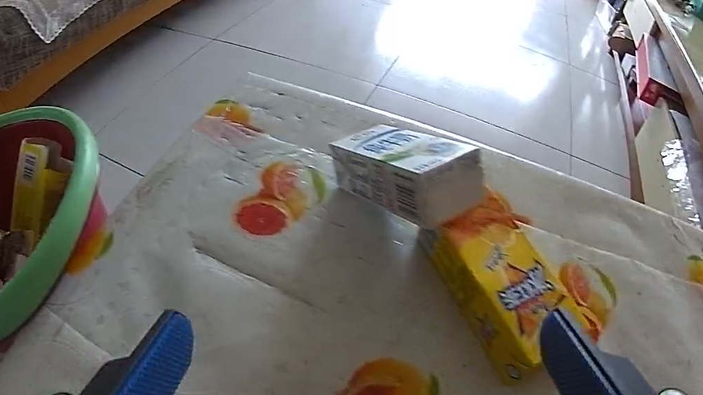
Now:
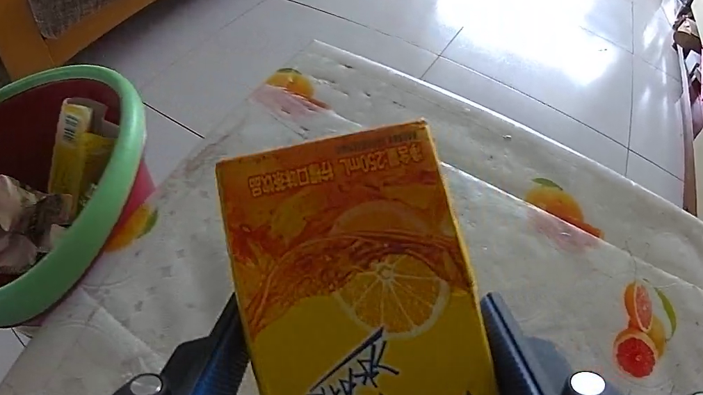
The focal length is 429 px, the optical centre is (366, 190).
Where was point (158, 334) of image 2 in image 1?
[119, 344]
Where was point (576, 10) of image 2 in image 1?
[510, 29]
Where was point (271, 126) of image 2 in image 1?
[212, 152]
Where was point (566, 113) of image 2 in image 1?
[508, 129]
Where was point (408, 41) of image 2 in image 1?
[346, 74]
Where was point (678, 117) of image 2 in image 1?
[619, 120]
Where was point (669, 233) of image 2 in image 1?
[600, 214]
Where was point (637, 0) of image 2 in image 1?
[571, 13]
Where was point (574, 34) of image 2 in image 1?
[508, 52]
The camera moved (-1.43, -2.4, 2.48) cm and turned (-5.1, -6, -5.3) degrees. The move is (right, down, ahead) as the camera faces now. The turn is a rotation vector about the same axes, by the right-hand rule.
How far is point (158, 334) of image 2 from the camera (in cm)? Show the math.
Match in image 1: (119, 344)
Lens distortion: too large to triangulate
Depth by eye ≈ 22.5 cm
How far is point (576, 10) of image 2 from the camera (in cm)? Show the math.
Match in image 1: (510, 29)
Lens distortion: too large to triangulate
Depth by eye ≈ 148.2 cm
